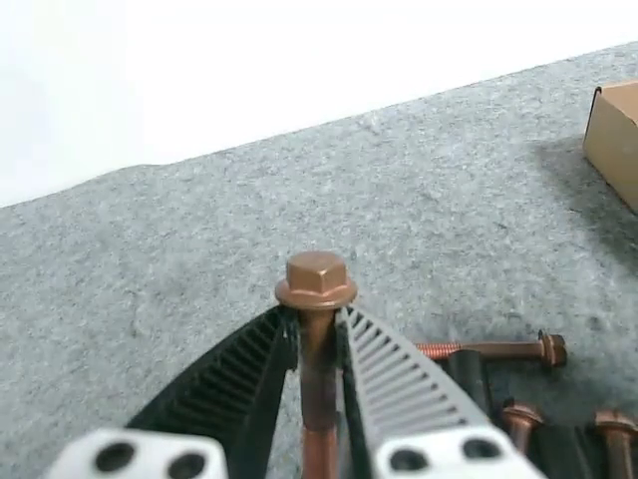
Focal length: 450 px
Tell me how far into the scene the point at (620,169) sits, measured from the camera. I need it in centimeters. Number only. 28.7
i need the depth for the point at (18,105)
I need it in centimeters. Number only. 38.2
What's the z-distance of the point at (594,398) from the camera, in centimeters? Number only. 19.4
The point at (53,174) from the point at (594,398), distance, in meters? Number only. 0.452
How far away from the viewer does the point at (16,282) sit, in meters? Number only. 0.331
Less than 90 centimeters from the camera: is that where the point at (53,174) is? yes
